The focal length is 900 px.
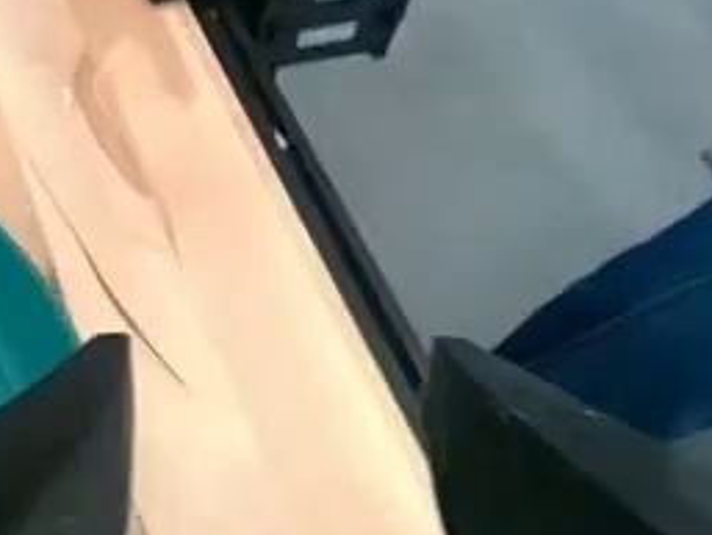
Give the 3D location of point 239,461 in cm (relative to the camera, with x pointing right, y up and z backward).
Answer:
(-4.0, -6.4, -30.0)

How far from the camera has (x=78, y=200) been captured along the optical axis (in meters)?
0.34

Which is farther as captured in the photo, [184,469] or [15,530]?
[184,469]

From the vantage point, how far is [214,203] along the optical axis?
1.184 ft

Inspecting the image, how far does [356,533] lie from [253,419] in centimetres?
4.9

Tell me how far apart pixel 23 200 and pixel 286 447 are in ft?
0.46

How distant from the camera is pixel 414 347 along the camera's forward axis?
13.43 inches

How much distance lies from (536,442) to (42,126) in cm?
32.1

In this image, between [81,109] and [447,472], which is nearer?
[447,472]

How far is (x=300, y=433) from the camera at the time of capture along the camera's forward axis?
0.31 metres

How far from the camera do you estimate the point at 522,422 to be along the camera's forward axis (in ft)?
0.28

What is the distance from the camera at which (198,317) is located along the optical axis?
327 millimetres

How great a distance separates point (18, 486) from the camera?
6.5 cm

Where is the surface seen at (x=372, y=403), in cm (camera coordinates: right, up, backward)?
(0.4, -4.8, -32.7)

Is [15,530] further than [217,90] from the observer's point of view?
No

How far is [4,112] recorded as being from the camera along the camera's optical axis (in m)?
0.36

